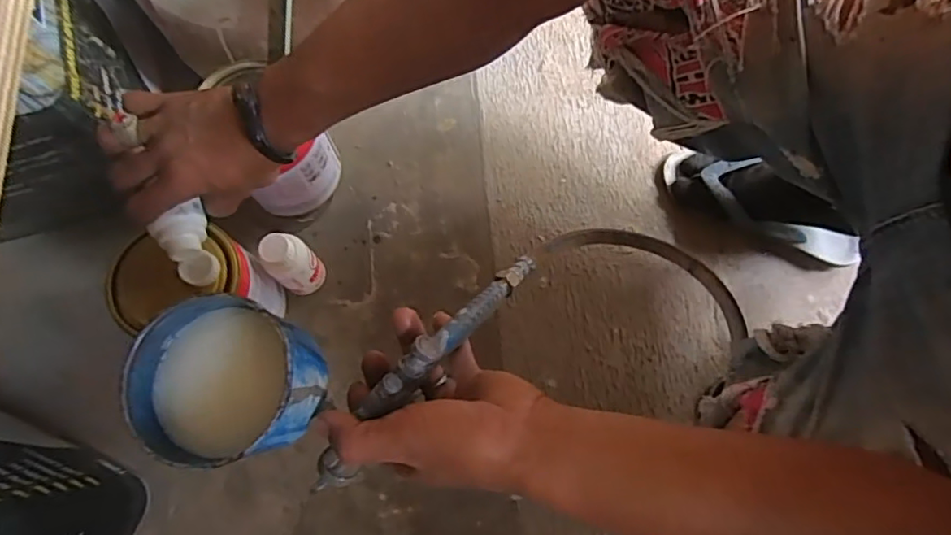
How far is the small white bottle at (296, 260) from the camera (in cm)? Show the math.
Opposite edges: (263, 237), (320, 288)
Actual span ≈ 7.5 cm
Span in the image = √((320 − 263)² + (288 − 237)²) = 76 px
Focal length ≈ 570 px
Distance from the camera = focal length × actual span / span in the image = 570 × 7.5 / 76 = 56.2 cm
